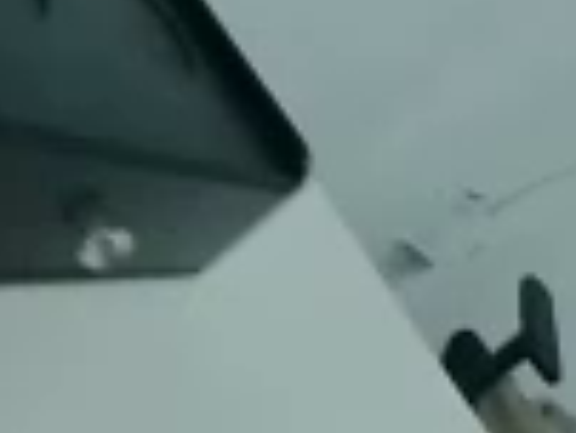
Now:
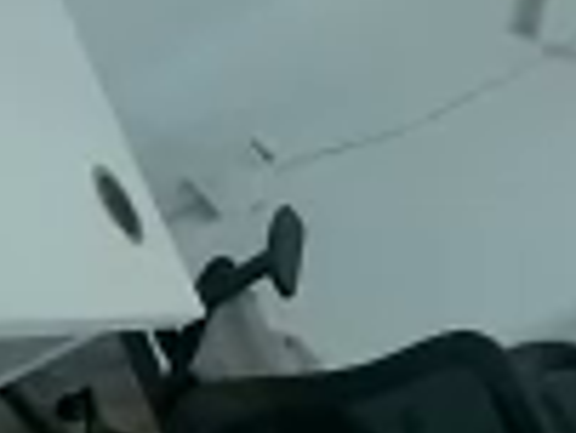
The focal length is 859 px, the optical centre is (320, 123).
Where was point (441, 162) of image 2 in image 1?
out of view
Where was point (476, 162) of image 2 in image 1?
out of view
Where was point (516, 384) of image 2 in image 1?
out of view
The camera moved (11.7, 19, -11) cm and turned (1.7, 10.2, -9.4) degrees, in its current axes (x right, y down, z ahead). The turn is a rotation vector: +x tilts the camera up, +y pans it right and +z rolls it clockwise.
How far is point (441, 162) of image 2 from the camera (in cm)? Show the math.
In image 1: out of view, so can't triangulate
Depth ~ 232.3 cm
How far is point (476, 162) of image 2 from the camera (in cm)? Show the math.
In image 1: out of view, so can't triangulate
Depth ~ 231.8 cm
